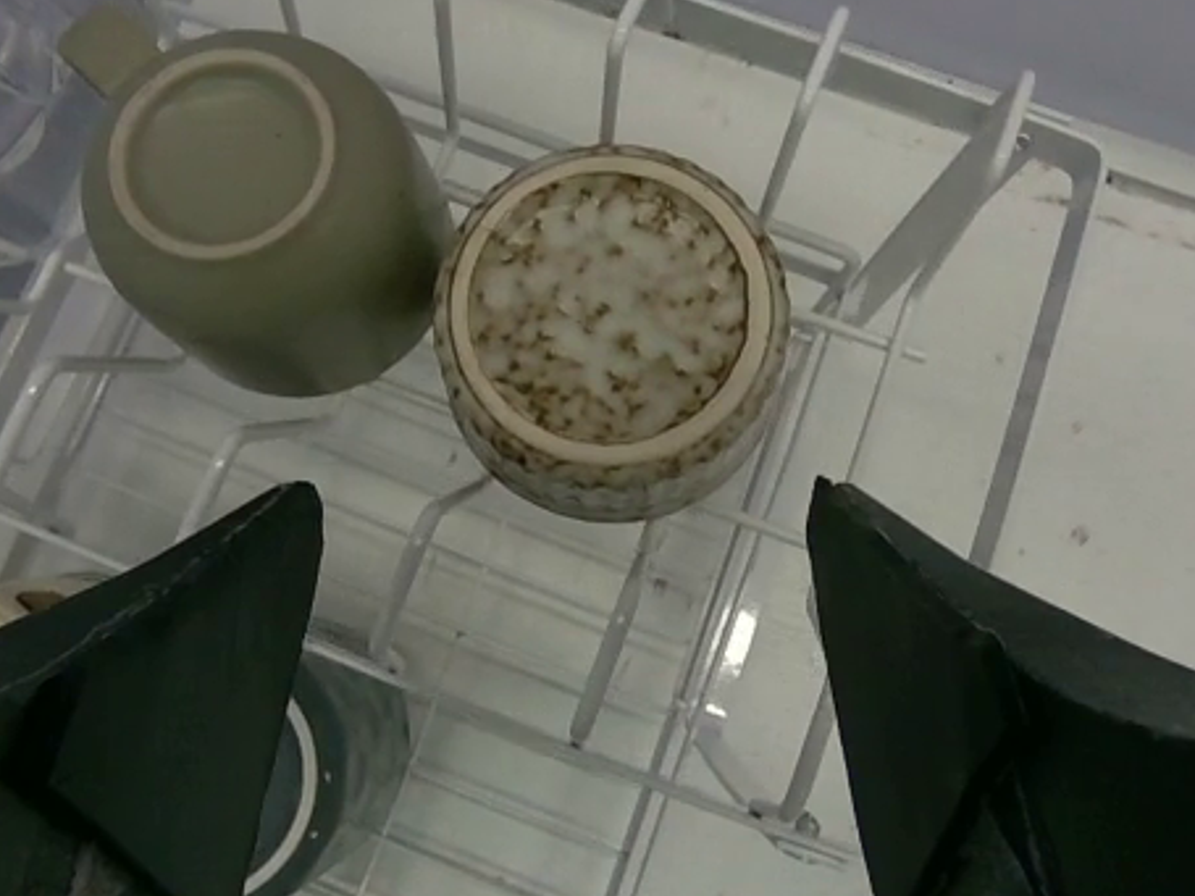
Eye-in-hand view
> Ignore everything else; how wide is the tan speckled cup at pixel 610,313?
About 0.065 m.
